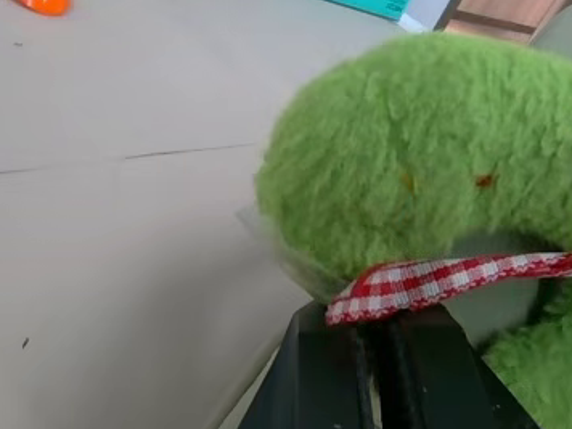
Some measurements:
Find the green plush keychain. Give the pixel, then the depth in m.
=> column 498, row 214, 0.090 meters
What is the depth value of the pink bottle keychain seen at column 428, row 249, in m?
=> not visible
